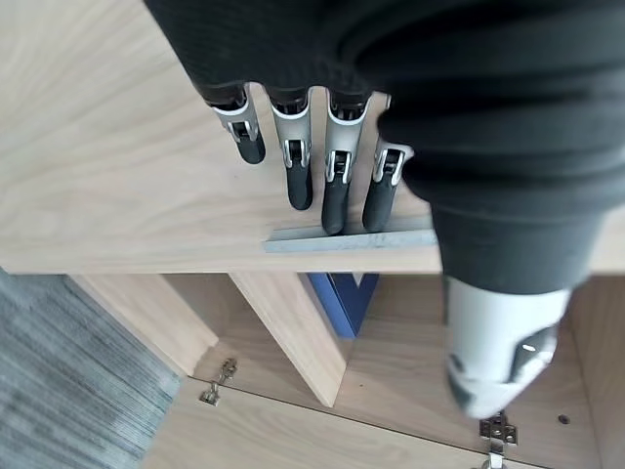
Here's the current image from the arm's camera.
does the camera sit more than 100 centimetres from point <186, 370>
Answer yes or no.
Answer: no
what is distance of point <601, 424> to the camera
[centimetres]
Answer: Depth: 38.6 centimetres.
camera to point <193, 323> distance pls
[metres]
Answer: It's roughly 0.745 metres from the lens.
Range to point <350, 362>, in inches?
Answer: That's 23.8 inches.
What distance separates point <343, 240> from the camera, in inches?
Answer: That's 7.6 inches.
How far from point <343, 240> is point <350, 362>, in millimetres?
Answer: Looks like 471 millimetres.
